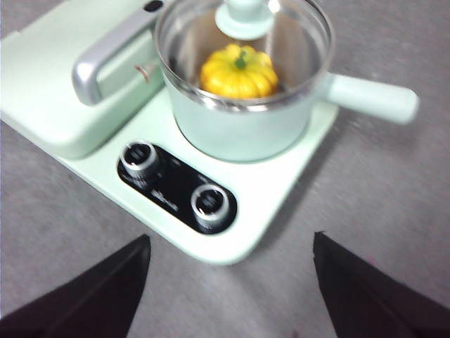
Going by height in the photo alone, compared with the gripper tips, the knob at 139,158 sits higher.
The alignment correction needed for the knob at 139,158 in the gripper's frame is 8.7 cm to the left and 2.9 cm down.
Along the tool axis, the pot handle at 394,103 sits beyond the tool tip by 17.8 cm.
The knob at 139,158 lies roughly 20.3 cm from the fingertips.
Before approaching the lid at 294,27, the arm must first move 6.1 cm to the right and 8.7 cm up.
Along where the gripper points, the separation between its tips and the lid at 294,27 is 23.0 cm.
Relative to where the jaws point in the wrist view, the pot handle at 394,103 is 2.3 cm up.
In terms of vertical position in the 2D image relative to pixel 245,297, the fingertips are further up.
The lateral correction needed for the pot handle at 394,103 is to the right.
